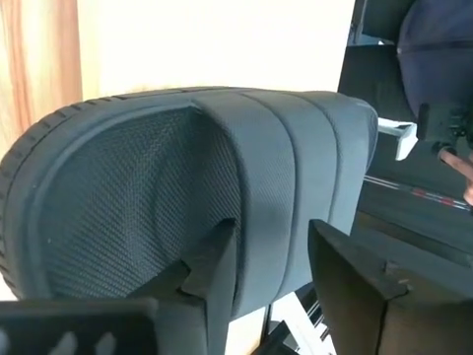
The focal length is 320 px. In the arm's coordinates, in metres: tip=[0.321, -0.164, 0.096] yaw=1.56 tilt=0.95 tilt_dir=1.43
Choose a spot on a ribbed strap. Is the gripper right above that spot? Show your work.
Ribbed strap: pixel (294, 169)
Where the gripper would land: (270, 233)
Error right in the picture ≈ 0.014 m
Error up in the picture ≈ 0.019 m
Picture right, in the arm's axes = (cos(yaw), sin(yaw)) = (cos(1.56), sin(1.56)) = (0.011, 1.000)
Picture up, in the arm's axes = (-sin(yaw), cos(yaw)) = (-1.000, 0.011)
Move = error right * picture right + error up * picture up = 0.014 * (0.011, 1.000) + 0.019 * (-1.000, 0.011) = (-0.019, 0.014) m
New position = tip + move = (0.321, -0.164) + (-0.019, 0.014) = (0.302, -0.150) m
Length of the move = sqrt((-0.019)^2 + 0.014^2) = 0.024 m
Lined up (within 0.02 m)? 0.024 >= 0.02, so no
